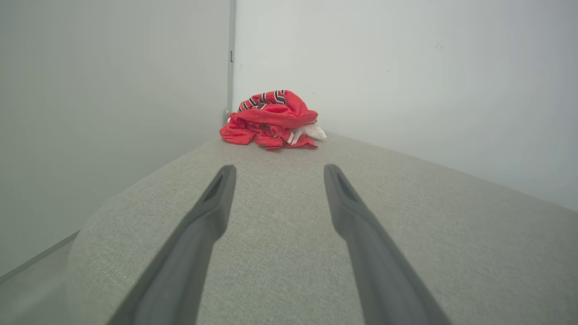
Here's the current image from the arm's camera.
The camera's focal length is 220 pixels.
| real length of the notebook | not in this picture |
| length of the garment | 0.184 m |
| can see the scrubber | no |
